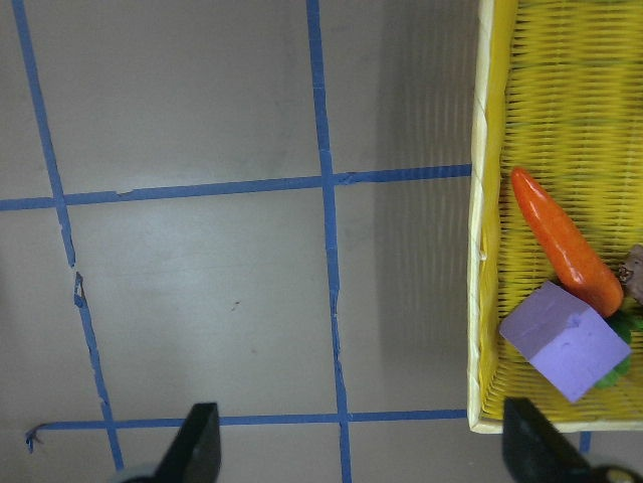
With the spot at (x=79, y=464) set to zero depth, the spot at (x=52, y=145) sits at -9.8 cm.
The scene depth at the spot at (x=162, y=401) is 47.7 cm.
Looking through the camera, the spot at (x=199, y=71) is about 38.4 cm away.
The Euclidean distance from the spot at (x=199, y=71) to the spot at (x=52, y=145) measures 14.9 cm.
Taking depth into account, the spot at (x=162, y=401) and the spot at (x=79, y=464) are 13.2 cm apart.
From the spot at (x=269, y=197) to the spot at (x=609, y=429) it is 33.4 cm.
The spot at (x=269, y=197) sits 40.9 cm from the camera.
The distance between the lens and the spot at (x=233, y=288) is 43.6 cm.
